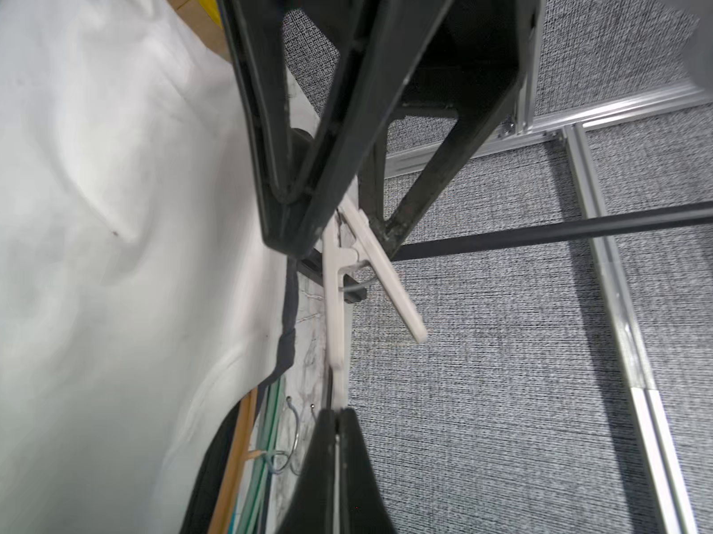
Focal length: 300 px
How far off is the surface at [649, 264] from whoever took this picture?
21.6 in.
distance from camera to the surface at [557, 166]?
26.9 in.
Out of the surface at [375, 343] and the surface at [513, 414], which one is the farther away?
The surface at [375, 343].
Taking the surface at [255, 103] as the closer one, how much farther is the surface at [79, 225]?
1.1 in.
At what distance from the camera does the surface at [260, 138] appear?
3.3 in.
Length of the straight line joining the surface at [375, 343] and the surface at [649, 264]?
20.1 in.
